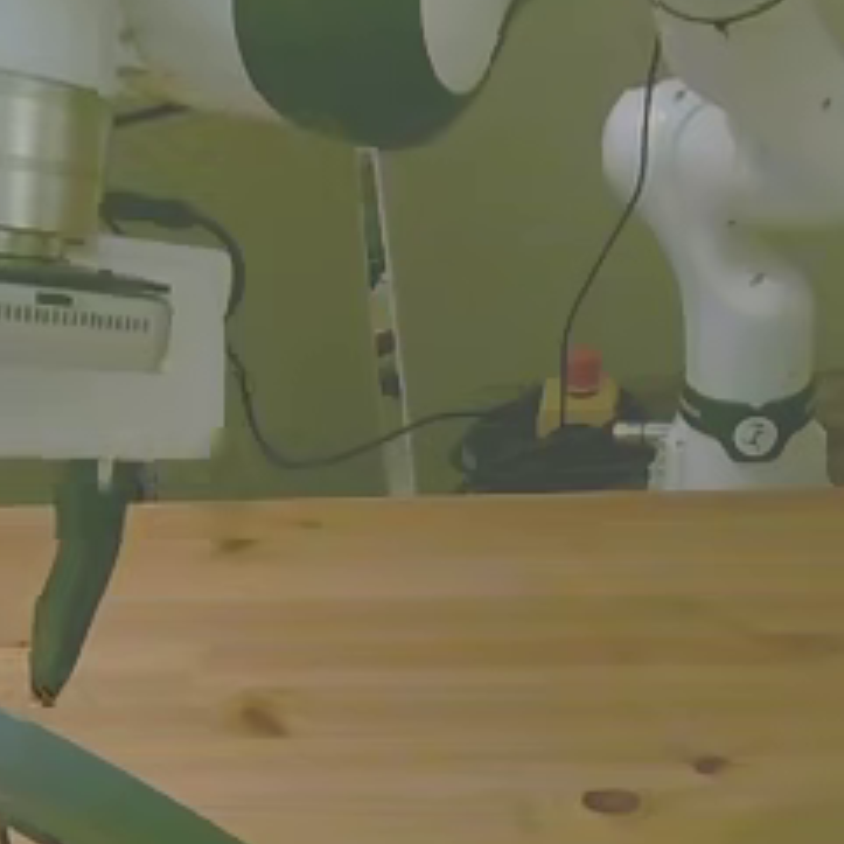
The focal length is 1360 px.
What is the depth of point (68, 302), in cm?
47.1
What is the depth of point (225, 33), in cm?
44.9
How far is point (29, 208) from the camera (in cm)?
42.4
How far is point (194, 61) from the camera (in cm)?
46.6
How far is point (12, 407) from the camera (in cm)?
46.6
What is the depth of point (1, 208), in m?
0.419
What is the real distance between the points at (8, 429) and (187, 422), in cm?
6.8
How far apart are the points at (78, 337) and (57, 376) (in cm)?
1.5
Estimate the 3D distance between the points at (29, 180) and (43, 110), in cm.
2.1
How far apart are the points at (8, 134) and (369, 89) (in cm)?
11.2
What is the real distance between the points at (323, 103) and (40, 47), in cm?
8.7
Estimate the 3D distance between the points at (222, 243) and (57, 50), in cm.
11.0
